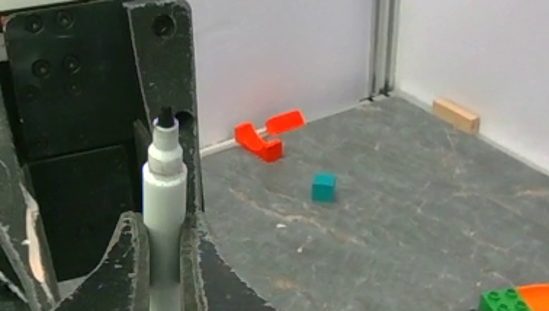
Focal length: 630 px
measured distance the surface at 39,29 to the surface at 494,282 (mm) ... 564
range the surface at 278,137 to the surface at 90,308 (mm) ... 816
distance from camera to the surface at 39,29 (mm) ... 192
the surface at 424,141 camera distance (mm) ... 880
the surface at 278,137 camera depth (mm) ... 900
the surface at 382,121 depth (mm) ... 930
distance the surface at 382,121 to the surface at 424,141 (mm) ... 75
